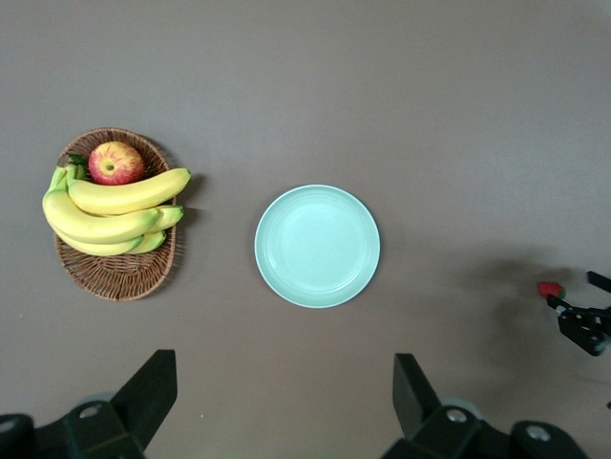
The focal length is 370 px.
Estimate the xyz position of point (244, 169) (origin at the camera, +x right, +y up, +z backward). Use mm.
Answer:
(-103, 104, -602)

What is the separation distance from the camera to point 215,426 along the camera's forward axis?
672 mm

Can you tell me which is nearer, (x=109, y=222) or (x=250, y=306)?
(x=109, y=222)

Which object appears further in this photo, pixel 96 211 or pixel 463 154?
pixel 463 154

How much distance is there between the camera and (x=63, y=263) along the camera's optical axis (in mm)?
606

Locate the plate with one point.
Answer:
(316, 247)

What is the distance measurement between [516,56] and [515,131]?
0.11 m

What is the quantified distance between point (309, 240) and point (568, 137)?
43.1 cm

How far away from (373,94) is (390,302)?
0.34m

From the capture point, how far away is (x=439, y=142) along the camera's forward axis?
0.58 meters

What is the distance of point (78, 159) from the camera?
1.856 ft

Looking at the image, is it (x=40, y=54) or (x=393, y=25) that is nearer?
(x=393, y=25)

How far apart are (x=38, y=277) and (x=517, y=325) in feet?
2.73

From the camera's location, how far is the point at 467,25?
1.809 feet

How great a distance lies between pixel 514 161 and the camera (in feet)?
1.88

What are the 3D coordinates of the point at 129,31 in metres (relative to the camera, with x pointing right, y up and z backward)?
(-0.285, 0.321, -0.582)

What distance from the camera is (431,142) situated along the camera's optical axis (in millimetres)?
578

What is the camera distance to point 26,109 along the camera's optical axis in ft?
2.00
